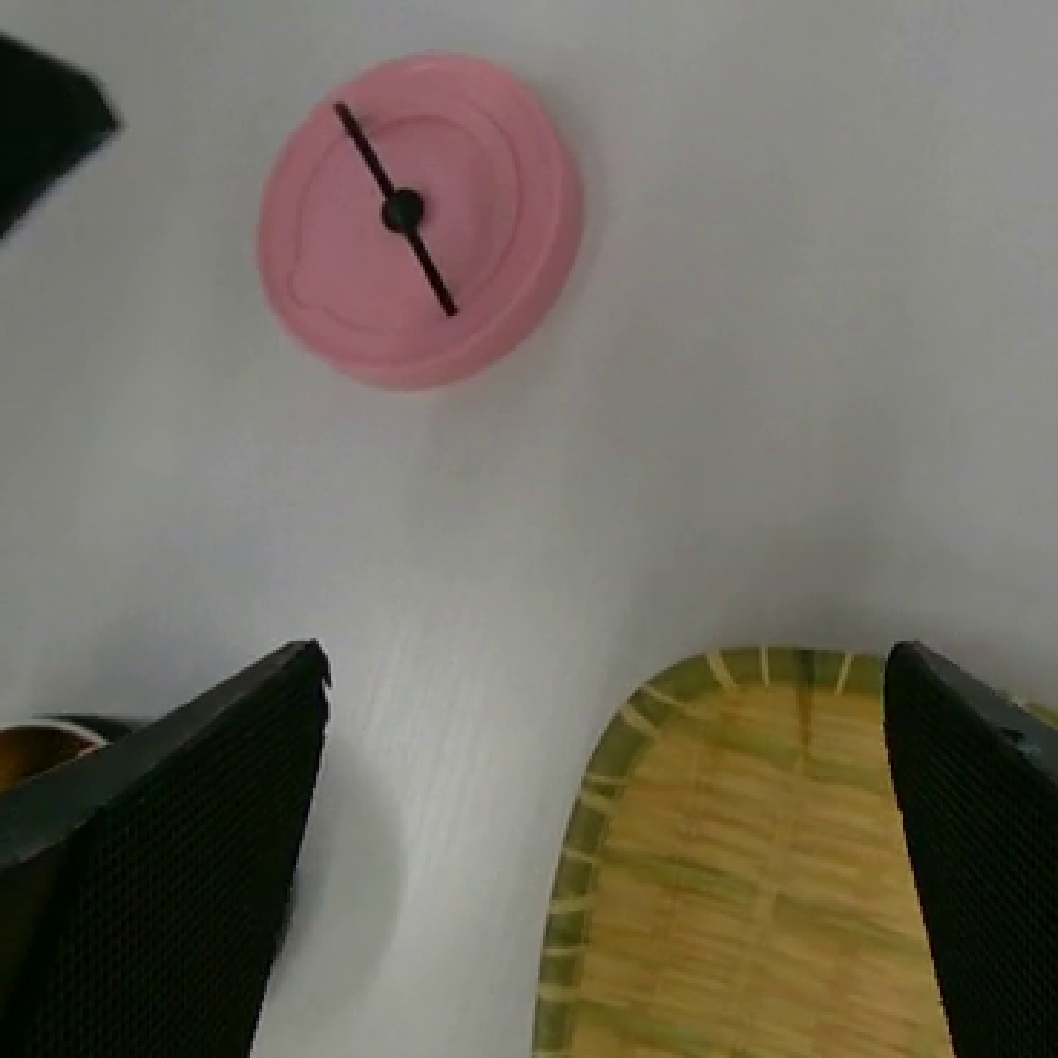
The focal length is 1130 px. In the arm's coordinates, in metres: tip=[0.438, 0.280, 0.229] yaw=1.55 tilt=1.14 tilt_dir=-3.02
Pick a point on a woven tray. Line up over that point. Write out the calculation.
Woven tray: at (737, 1033)
Spot straight below the gripper: (795, 733)
Offset right in the picture ≈ -0.021 m
Offset up in the picture ≈ -0.084 m
Picture right, in the arm's axes = (cos(yaw), sin(yaw)) = (cos(1.55), sin(1.55)) = (0.021, 1.000)
Picture up, in the arm's axes = (-sin(yaw), cos(yaw)) = (-1.000, 0.021)
Move = offset right × picture right + offset up × picture up = -0.021 × (0.021, 1.000) + (-0.084) × (-1.000, 0.021) = (0.084, -0.023) m
Target = tip + move = (0.438, 0.280) + (0.084, -0.023) = (0.522, 0.257) m
Length of the move = √(0.084² + (-0.023)²) = 0.087 m
Lined up to begin with (within 0.02 m)? 0.087 ≥ 0.02, so no
